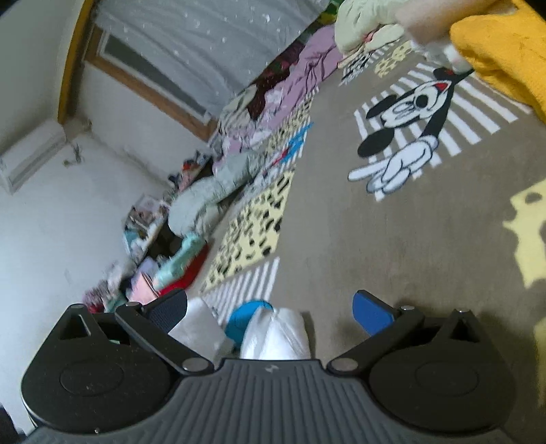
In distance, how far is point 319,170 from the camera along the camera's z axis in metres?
0.415

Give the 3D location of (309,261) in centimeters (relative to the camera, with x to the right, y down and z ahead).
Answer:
(4.5, 3.5, 28.6)

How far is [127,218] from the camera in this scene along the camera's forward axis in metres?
1.765

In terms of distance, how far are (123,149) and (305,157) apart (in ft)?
7.485

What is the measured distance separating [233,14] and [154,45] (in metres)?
0.625

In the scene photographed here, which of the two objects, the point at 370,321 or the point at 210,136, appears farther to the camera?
the point at 210,136

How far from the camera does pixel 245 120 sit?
1.338 m

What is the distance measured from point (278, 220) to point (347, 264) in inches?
8.70

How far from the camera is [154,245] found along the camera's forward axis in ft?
4.760

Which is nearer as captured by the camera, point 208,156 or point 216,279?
point 216,279

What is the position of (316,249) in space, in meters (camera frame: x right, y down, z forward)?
(0.053, 0.021, 0.288)

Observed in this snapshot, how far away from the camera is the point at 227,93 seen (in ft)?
4.933

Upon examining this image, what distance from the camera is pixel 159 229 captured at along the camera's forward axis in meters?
1.413

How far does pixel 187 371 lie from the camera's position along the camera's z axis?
0.053 meters

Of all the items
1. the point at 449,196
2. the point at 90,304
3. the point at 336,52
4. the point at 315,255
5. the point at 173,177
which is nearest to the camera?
the point at 449,196

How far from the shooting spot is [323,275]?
0.817ft

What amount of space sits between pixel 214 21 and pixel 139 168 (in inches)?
61.63

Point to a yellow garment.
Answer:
(505, 51)
